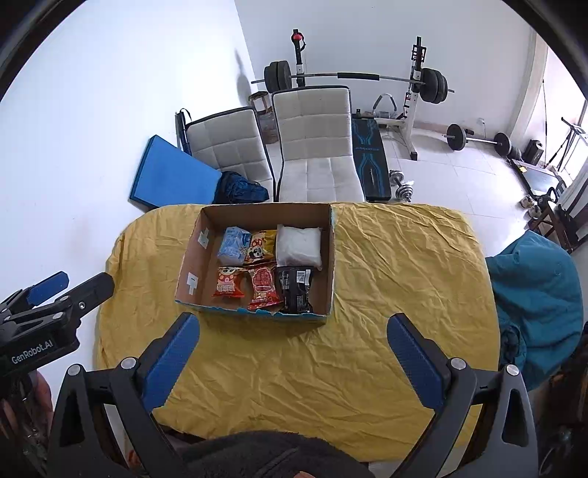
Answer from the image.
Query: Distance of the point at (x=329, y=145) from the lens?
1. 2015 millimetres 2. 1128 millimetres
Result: 2.
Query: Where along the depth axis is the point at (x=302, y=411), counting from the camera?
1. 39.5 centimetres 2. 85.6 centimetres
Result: 1.
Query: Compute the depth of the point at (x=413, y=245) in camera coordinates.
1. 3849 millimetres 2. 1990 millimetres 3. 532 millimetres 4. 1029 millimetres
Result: 3.
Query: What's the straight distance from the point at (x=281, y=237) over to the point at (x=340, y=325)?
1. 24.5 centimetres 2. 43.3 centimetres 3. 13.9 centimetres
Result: 1.
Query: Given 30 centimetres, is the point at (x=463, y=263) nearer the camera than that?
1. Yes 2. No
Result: 2.
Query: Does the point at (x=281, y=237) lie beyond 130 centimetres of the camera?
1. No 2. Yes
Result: 1.
